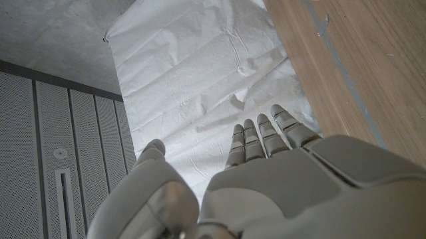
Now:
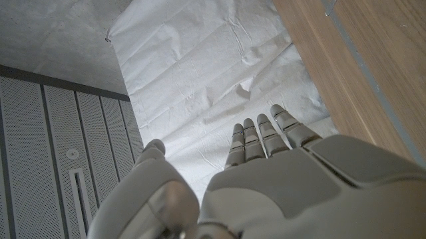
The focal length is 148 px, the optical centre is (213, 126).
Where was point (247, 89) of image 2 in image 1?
[242, 99]
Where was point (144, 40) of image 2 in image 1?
[141, 43]
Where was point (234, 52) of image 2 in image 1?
[230, 62]
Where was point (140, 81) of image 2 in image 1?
[135, 84]
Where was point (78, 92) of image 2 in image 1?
[71, 90]
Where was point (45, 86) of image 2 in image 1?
[37, 82]
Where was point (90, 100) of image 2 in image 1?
[84, 99]
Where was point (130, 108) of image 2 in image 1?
[124, 110]
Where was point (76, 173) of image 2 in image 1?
[62, 174]
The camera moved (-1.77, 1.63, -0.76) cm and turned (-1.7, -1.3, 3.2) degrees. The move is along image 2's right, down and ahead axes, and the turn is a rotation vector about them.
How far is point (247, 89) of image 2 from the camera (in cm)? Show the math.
Match in image 1: (242, 99)
Lens distortion: small
Without the rotation = (242, 99) rotated by (1.7, 1.3, -3.2) degrees = (244, 93)
Parallax in y = 93 - 89 = 4 px, too small to triangulate
Depth by eye ≈ 64.4 cm
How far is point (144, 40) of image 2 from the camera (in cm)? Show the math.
Match in image 1: (141, 43)
Lens distortion: small, but non-square pixels can throw off triangulation
Depth by eye ≈ 86.7 cm
